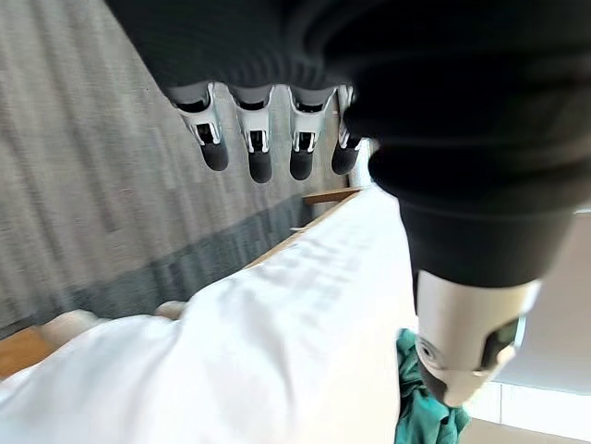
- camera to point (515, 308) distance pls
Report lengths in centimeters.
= 9.0
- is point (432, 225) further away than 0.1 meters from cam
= nope
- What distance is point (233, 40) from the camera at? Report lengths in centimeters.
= 7.0
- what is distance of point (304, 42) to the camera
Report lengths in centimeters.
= 6.5
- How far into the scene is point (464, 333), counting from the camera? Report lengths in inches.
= 3.9
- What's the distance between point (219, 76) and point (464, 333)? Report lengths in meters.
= 0.112
